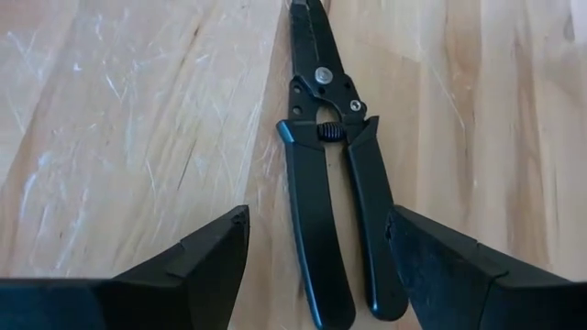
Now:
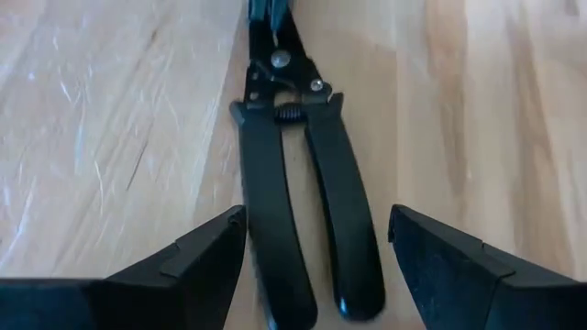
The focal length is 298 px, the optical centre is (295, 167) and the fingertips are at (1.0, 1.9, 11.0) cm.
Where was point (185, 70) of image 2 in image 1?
[229, 70]
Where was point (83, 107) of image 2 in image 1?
[131, 103]
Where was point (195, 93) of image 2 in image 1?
[239, 94]
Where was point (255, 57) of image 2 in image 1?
[299, 71]
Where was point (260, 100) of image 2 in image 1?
[304, 114]
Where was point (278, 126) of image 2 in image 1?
[321, 142]
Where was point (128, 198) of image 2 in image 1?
[180, 196]
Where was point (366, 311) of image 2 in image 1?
[396, 311]
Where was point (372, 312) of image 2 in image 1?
[401, 312]
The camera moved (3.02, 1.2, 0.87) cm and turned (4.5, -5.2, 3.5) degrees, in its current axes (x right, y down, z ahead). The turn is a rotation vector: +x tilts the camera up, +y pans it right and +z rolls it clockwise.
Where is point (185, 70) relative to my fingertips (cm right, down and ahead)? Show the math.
Same point in image 1: (229, 70)
Lens distortion: small
With the camera's turn undone = (229, 70) rotated by (-4.5, 5.2, -3.5) degrees = (253, 100)
Disparity in x = 253 - 185 = 68 px
Pixels from centre = 253 - 295 = -42 px
Depth = (focal length · move right - pixels from centre · move ahead) / disparity = (298 · 3.02 - (-42) · 0.87) / 68 = (899.96 - (-36.54)) / 68 = 936.5 / 68 = 13.8 cm
Right of the camera = (x - centre x) · depth / focal length = (185 - 295) · 13.8 / 298 = -5.1 cm
Down from the camera = (y - centre y) · depth / focal length = (70 - 167) · 13.8 / 298 = -4.5 cm
From the fingertips = (right, down, depth) - fingertips = (-5.1, -4.5, 13.8) - (1.0, 1.9, 11.0) = (-6.1, -6.4, 2.8) cm
Between the fingers? no
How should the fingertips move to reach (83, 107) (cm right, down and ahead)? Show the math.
Same point in image 1: (131, 103)
Lens distortion: small
With the camera's turn undone = (131, 103) rotated by (-4.5, 5.2, -3.5) degrees = (164, 138)
Disparity in x = 164 - 83 = 81 px
Pixels from centre = 164 - 295 = -131 px
Depth = (focal length · move right - pixels from centre · move ahead) / disparity = (298 · 3.02 - (-131) · 0.87) / 81 = (899.96 - (-113.97)) / 81 = 1013.93 / 81 = 12.5 cm
Right of the camera = (x - centre x) · depth / focal length = (83 - 295) · 12.5 / 298 = -8.9 cm
Down from the camera = (y - centre y) · depth / focal length = (107 - 167) · 12.5 / 298 = -2.5 cm
From the fingertips = (right, down, depth) - fingertips = (-8.9, -2.5, 12.5) - (1.0, 1.9, 11.0) = (-9.9, -4.4, 1.5) cm
Between the fingers? no
